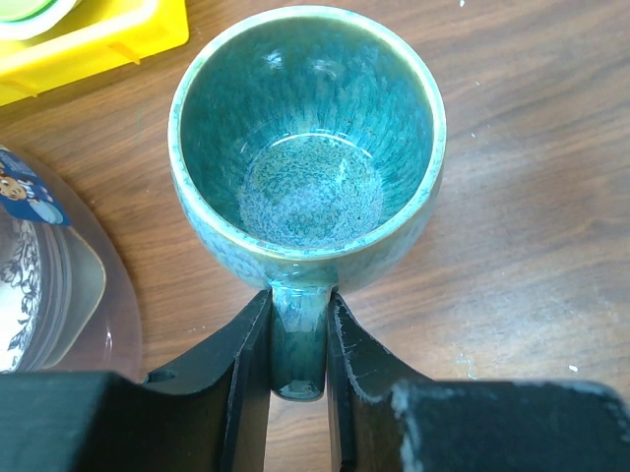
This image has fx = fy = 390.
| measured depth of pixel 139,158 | 35.5 centimeters |
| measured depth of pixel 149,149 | 35.2 centimeters |
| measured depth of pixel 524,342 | 26.6 centimeters |
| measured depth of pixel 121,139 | 36.0 centimeters |
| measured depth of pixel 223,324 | 33.0 centimeters |
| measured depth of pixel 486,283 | 27.3 centimeters |
